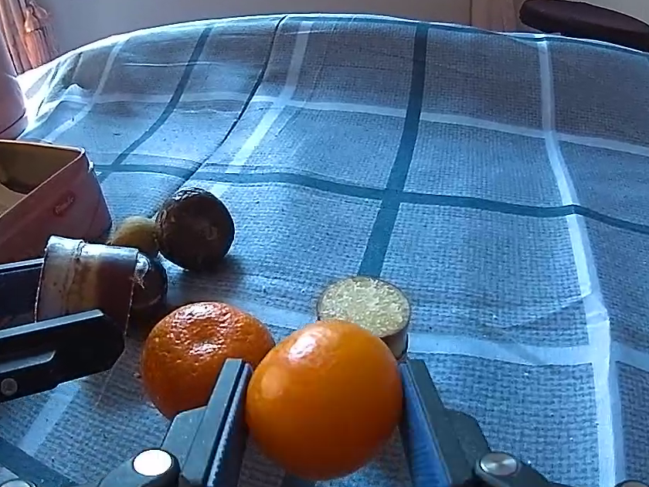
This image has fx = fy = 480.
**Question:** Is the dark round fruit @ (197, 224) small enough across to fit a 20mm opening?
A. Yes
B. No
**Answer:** B

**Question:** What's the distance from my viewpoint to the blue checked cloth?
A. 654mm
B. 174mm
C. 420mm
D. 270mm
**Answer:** B

